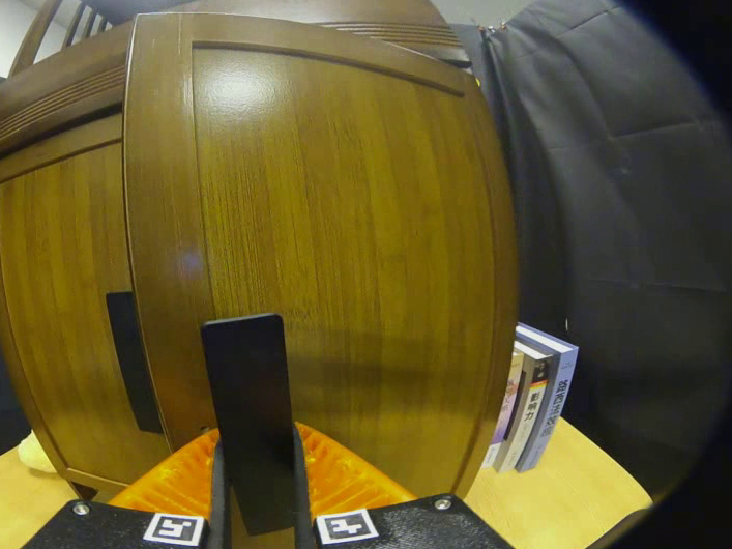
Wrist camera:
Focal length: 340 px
Prompt: Camera distance of the point at [430, 209]? Measure in cm. Number only.
Response: 19.3

Prompt: Camera distance of the point at [449, 354]? Measure in cm. Number only.
Response: 20.6

Prompt: Camera distance of the point at [341, 506]? Measure in cm. Number only.
Response: 8.0

